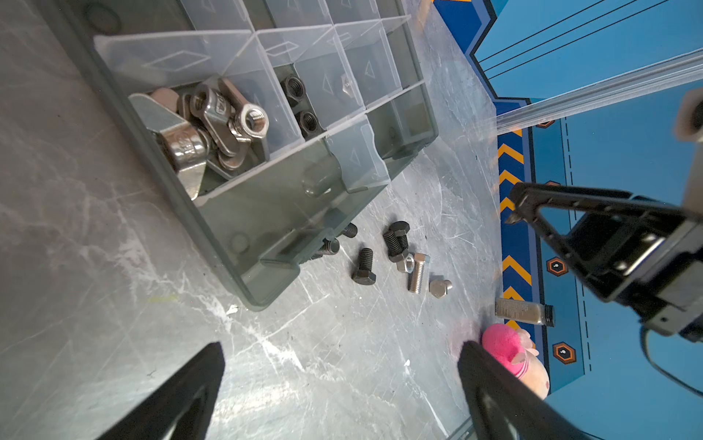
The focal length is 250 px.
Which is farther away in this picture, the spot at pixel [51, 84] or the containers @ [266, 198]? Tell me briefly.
Farther: the containers @ [266, 198]

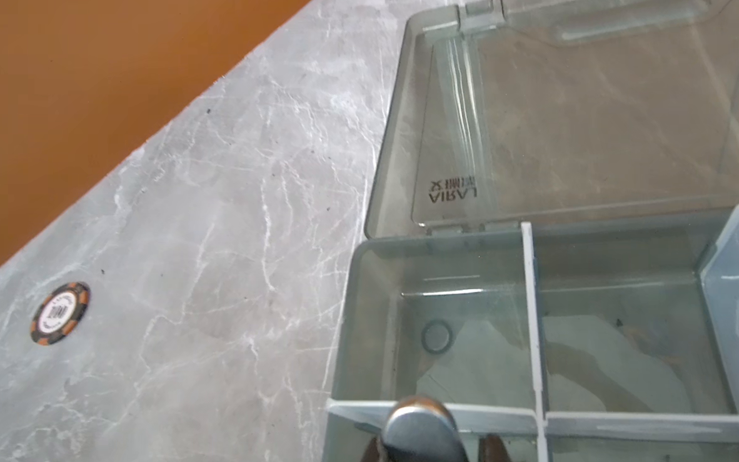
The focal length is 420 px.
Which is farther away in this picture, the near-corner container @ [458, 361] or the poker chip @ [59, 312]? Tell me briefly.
Farther: the poker chip

